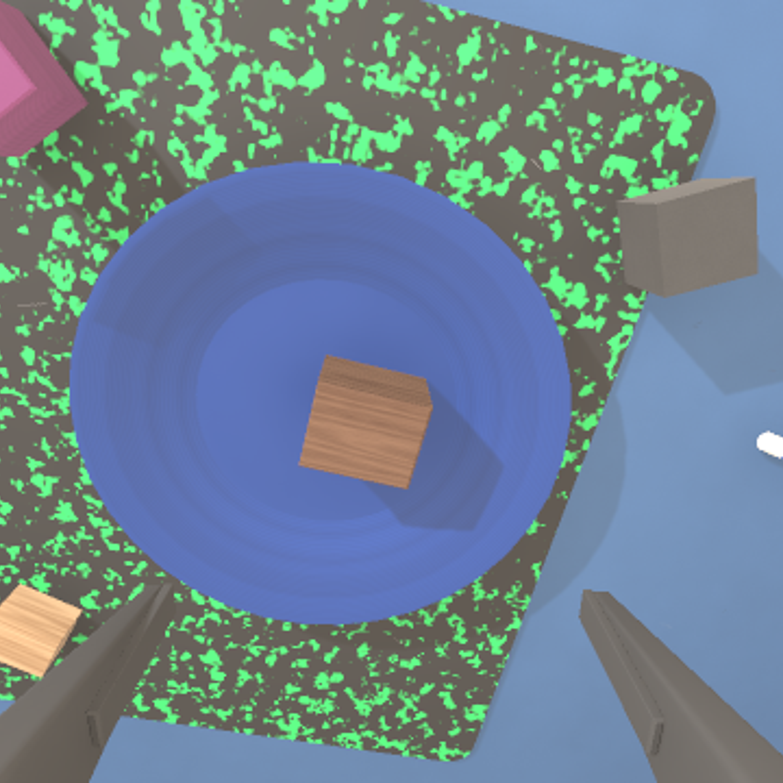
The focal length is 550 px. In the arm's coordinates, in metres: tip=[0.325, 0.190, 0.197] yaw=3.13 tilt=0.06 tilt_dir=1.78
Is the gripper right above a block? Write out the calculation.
Block: at (366, 423)
Where the gripper would land: (377, 358)
Error right in the picture ~ -0.004 m
Error up in the picture ~ -0.014 m
Picture right, in the arm's axes = (cos(yaw), sin(yaw)) = (cos(3.13), sin(3.13)) = (-1.000, 0.012)
Picture up, in the arm's axes = (-sin(yaw), cos(yaw)) = (-0.012, -1.000)
Move = error right * picture right + error up * picture up = -0.004 * (-1.000, 0.012) + (-0.014) * (-0.012, -1.000) = (0.004, 0.014) m
New position = tip + move = (0.325, 0.190) + (0.004, 0.014) = (0.329, 0.204) m
Distance to move = sqrt(0.004**2 + 0.014**2) = 0.015 m
Lined up (within 0.02 m)? 0.015 < 0.02, so yes
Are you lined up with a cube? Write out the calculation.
Cube: at (690, 235)
Where the gripper would land: (377, 358)
Error right in the picture ~ 0.106 m
Error up in the picture ~ 0.054 m
Picture right, in the arm's axes = (cos(yaw), sin(yaw)) = (cos(3.13), sin(3.13)) = (-1.000, 0.012)
Picture up, in the arm's axes = (-sin(yaw), cos(yaw)) = (-0.012, -1.000)
Move = error right * picture right + error up * picture up = 0.106 * (-1.000, 0.012) + 0.054 * (-0.012, -1.000) = (-0.107, -0.053) m
New position = tip + move = (0.325, 0.190) + (-0.107, -0.053) = (0.218, 0.137) m
Distance to move = sqrt((-0.107)**2 + (-0.053)**2) = 0.119 m
Lined up (within 0.02 m)? 0.119 >= 0.02, so no
